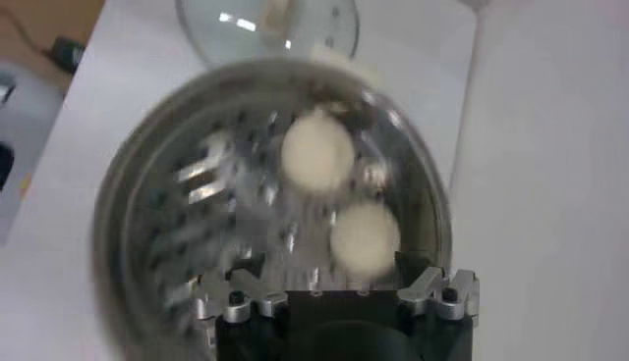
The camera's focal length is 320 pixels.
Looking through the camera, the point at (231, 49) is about 48.0 cm away.
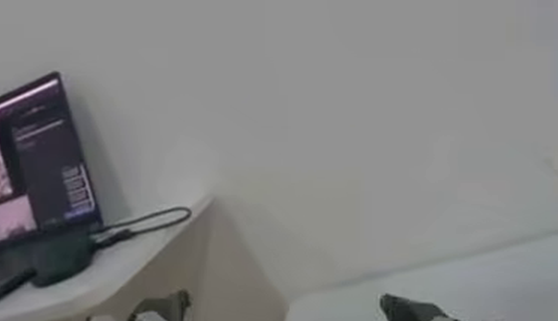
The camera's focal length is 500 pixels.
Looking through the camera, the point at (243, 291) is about 78.8 cm away.
